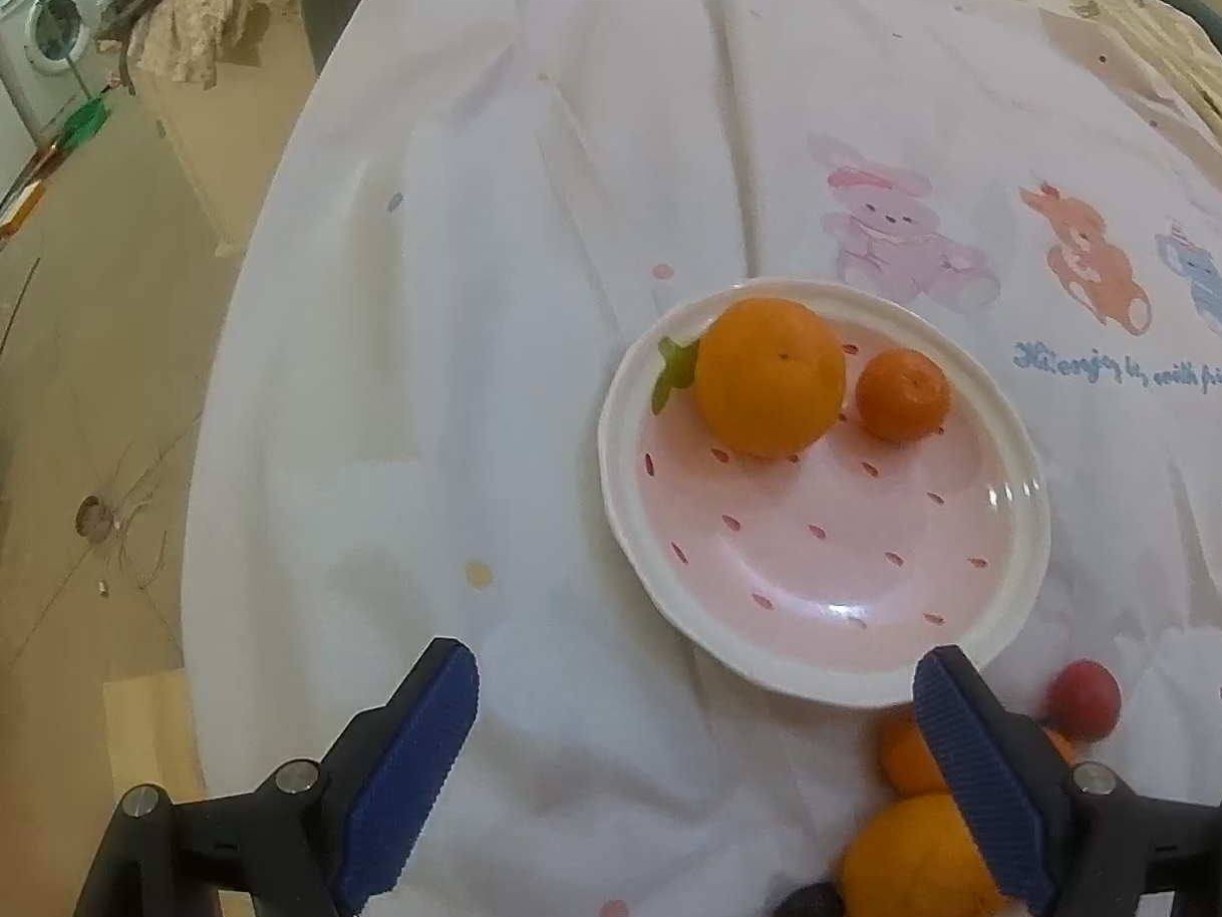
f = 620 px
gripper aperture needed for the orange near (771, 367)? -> 5.8 centimeters.
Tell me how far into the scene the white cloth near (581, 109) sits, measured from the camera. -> 32.8 centimeters.
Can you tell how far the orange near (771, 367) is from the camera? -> 22.6 centimeters.
